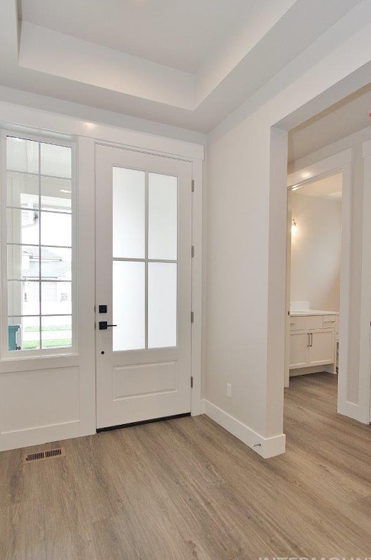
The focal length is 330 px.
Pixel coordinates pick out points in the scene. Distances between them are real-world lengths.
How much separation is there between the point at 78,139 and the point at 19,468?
245 centimetres

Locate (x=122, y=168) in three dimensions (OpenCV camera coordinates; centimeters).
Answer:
(-53, -94, 283)

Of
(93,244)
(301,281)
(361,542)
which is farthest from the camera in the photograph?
(301,281)

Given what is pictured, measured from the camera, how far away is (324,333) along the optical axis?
458cm

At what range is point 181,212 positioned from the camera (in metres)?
3.04

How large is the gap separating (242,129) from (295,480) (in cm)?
257

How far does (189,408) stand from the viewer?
121 inches

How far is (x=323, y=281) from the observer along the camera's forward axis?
542 centimetres

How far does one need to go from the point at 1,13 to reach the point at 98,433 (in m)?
2.86

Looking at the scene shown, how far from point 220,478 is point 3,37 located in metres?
2.99

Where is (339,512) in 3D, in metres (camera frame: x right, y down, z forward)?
(0.85, 1.28, 1.76)

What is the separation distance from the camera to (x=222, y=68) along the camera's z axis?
235cm

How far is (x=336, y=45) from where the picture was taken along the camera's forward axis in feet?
6.12

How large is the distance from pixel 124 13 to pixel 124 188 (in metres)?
1.15

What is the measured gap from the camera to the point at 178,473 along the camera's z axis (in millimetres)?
2134

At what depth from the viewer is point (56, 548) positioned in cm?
152

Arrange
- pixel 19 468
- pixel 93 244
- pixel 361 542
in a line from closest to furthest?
pixel 361 542
pixel 19 468
pixel 93 244

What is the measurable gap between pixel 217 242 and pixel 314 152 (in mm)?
1662

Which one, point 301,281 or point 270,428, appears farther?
point 301,281

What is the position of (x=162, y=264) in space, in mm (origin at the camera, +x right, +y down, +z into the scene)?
(-207, -134, 2978)

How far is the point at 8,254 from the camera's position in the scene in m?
2.48

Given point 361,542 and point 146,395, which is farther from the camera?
point 146,395

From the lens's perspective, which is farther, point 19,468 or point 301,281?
point 301,281
